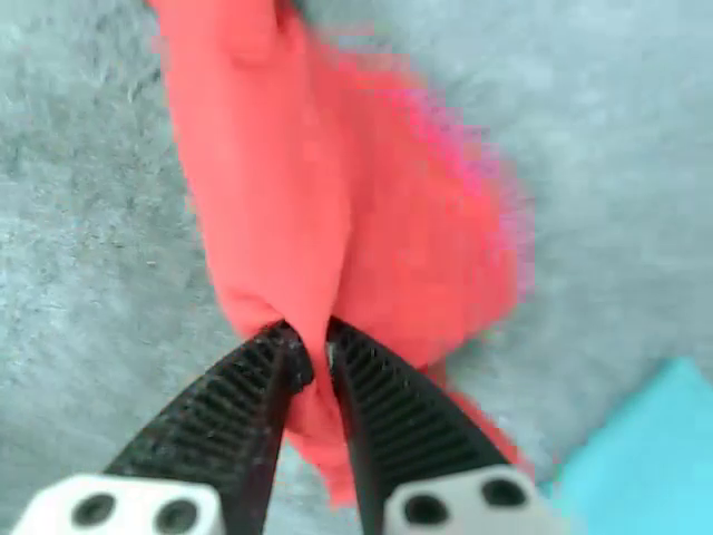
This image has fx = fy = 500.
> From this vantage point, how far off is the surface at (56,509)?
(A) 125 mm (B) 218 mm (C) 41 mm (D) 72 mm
(D) 72 mm
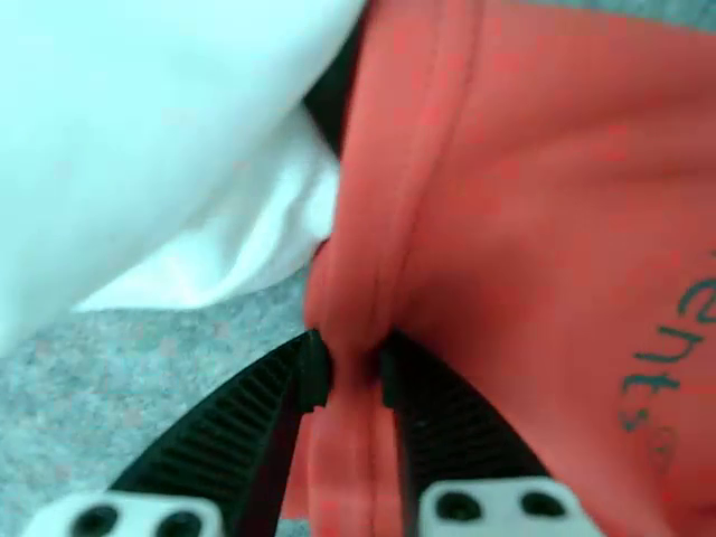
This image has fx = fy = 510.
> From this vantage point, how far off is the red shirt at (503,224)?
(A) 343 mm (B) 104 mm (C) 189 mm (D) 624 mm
(B) 104 mm
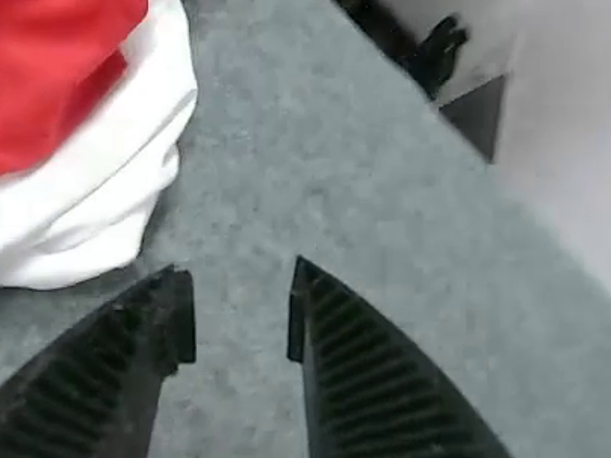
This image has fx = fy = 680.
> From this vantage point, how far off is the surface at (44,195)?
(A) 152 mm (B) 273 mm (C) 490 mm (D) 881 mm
(B) 273 mm
